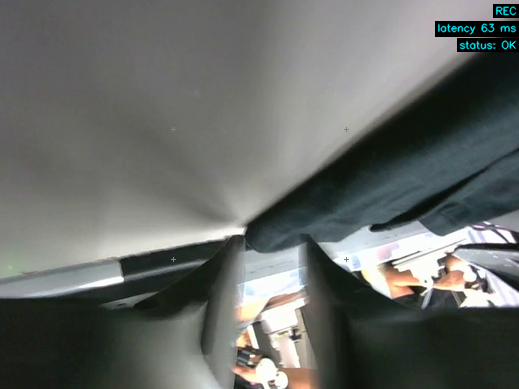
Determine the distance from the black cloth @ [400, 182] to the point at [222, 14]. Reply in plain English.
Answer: Around 8.5 centimeters, point to point.
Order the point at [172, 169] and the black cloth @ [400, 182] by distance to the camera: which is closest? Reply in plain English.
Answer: The closer one is the point at [172, 169].
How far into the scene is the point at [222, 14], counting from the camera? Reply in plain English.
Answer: Depth: 4.7 centimeters.
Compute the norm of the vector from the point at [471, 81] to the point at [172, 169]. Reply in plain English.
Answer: 7.8 centimeters or so.
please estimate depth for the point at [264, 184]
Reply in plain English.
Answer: Around 11.7 centimeters.
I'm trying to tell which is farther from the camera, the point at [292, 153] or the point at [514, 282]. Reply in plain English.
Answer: The point at [514, 282] is further away.
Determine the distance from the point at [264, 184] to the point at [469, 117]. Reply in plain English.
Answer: I get 6.4 centimeters.
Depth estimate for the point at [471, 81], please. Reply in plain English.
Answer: 7.9 centimeters.
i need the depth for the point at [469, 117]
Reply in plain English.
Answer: Somewhere near 8.1 centimeters.
